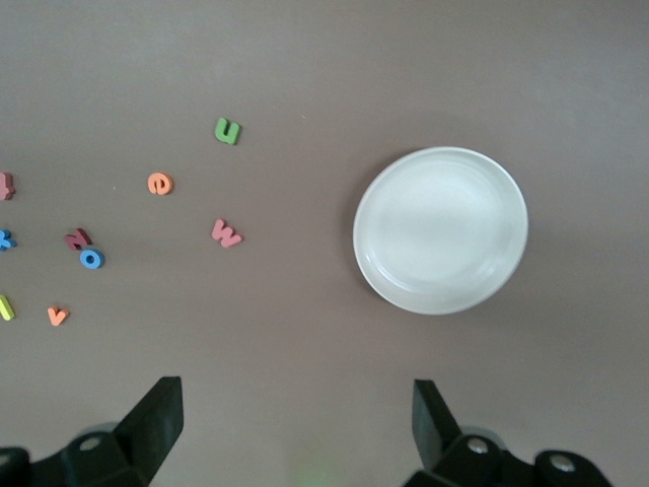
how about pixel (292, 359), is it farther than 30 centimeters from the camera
Yes

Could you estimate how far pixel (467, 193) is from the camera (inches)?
Approx. 17.8 inches

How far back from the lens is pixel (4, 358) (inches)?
Approx. 21.3 inches

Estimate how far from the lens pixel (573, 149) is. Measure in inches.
Approx. 17.3 inches

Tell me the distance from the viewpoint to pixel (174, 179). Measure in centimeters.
Approx. 46.0 centimeters

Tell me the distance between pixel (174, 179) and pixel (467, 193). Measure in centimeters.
Approx. 34.2 centimeters

